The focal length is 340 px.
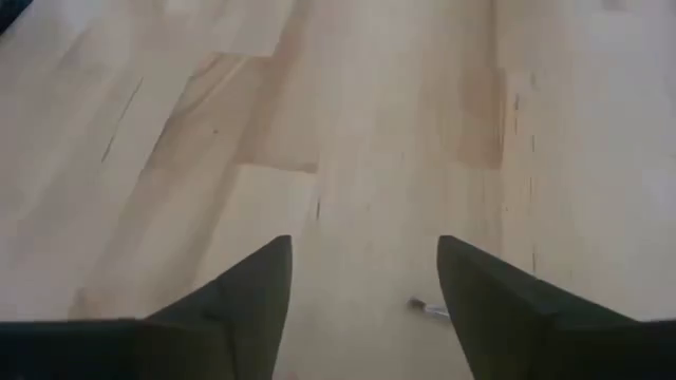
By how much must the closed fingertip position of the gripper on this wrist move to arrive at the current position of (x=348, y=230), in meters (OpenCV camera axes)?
(-0.004, 0.000, 0.055)

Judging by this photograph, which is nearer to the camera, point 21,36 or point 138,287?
point 138,287

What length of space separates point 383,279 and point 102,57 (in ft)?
0.75

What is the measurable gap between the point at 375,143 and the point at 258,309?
0.432 ft

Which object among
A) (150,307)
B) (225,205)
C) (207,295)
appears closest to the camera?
(207,295)

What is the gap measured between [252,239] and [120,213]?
2.79 inches

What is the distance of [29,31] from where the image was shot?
24.0 centimetres

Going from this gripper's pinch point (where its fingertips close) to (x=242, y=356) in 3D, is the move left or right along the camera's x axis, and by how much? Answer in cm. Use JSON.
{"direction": "left", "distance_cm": 2.8}

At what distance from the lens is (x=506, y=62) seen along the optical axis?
209mm

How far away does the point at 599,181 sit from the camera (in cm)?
17.1

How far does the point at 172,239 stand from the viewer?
165mm

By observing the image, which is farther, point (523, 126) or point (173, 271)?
point (523, 126)

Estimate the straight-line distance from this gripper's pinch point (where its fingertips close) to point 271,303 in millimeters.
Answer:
39

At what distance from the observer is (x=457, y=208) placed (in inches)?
6.59

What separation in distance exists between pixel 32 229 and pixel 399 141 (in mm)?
194

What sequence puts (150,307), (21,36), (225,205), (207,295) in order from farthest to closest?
(21,36) → (225,205) → (150,307) → (207,295)

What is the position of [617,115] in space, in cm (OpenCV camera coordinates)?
(15.7, -4.3, 18.9)

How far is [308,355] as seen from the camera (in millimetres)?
141

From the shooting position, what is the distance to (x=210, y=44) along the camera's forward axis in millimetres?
226

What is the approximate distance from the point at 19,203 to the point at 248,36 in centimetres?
16.2

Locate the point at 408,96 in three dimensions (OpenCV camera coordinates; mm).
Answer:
(43, -56, 200)

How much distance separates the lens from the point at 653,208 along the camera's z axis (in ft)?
0.54

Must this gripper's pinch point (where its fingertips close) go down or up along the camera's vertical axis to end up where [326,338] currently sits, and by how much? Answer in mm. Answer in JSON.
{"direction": "down", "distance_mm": 43}

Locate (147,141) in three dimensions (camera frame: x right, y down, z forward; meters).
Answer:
(-0.106, -0.028, 0.192)

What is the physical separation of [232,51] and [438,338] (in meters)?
0.20

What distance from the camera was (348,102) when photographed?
0.20 m
